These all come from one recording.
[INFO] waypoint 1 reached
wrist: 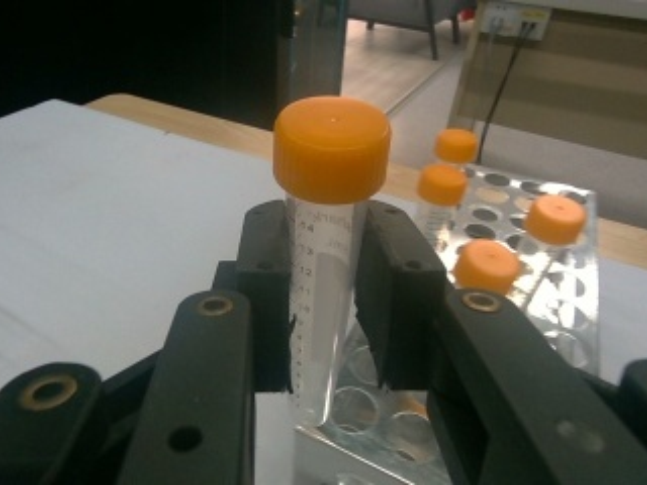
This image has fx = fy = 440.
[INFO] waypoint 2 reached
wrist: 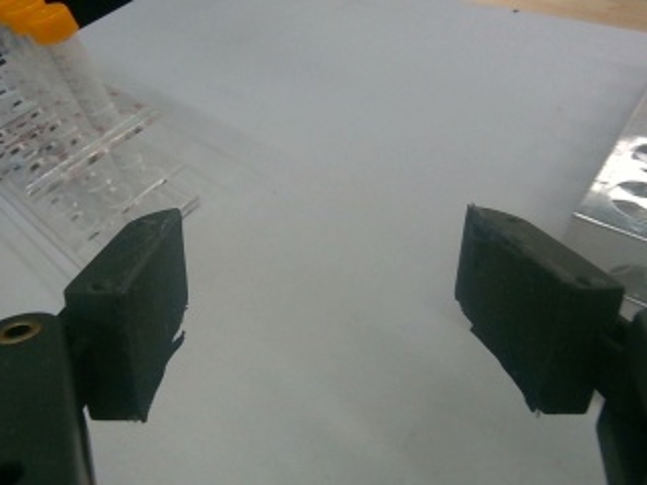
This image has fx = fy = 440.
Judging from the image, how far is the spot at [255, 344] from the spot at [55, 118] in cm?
About 17.0 centimetres
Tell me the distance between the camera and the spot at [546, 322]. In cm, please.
About 7.7 centimetres
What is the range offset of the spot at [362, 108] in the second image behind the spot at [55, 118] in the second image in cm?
About 9.2 centimetres
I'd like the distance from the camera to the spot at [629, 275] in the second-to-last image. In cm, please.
About 36.1 centimetres
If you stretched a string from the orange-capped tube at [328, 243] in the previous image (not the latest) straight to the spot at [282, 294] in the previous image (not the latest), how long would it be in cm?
About 1.3 centimetres
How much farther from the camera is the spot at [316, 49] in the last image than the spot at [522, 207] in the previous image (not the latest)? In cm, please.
10.2 centimetres
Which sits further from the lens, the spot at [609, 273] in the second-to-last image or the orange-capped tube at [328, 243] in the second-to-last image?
The spot at [609, 273] in the second-to-last image
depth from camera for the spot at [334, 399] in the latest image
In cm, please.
About 19.3 centimetres
